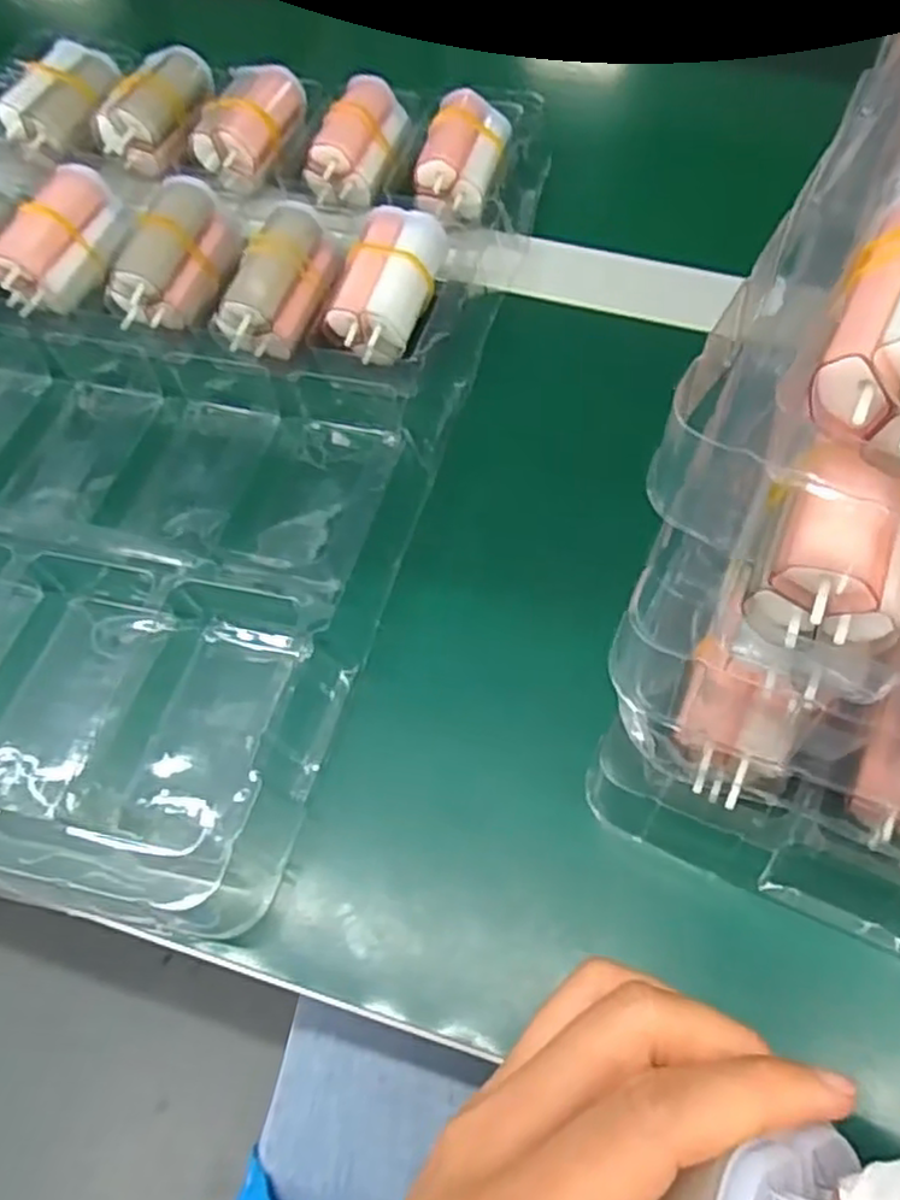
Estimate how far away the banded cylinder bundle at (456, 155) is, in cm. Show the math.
Endpoints: (481, 94), (435, 215)
True size ~ 6.1 cm
Size in pixels = sqrt((481 - 435)**2 + (215 - 94)**2) = 129 px
Focal length ~ 800 px
Distance = focal length * true size / size in pixels = 800 * 6.1 / 129 = 37.8 cm
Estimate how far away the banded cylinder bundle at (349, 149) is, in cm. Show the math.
Endpoints: (381, 77), (319, 203)
True size ~ 6.8 cm
Size in pixels = sqrt((381 - 319)**2 + (203 - 77)**2) = 140 px
Distance = focal length * true size / size in pixels = 800 * 6.8 / 140 = 38.9 cm
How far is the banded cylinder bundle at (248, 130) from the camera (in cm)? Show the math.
Endpoints: (292, 72), (211, 176)
True size ~ 6.4 cm
Size in pixels = sqrt((292 - 211)**2 + (176 - 72)**2) = 132 px
Distance = focal length * true size / size in pixels = 800 * 6.4 / 132 = 38.8 cm
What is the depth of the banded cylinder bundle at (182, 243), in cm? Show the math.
Endpoints: (202, 181), (124, 328)
True size ~ 7.2 cm
Size in pixels = sqrt((202 - 124)**2 + (328 - 181)**2) = 166 px
Distance = focal length * true size / size in pixels = 800 * 7.2 / 166 = 34.7 cm
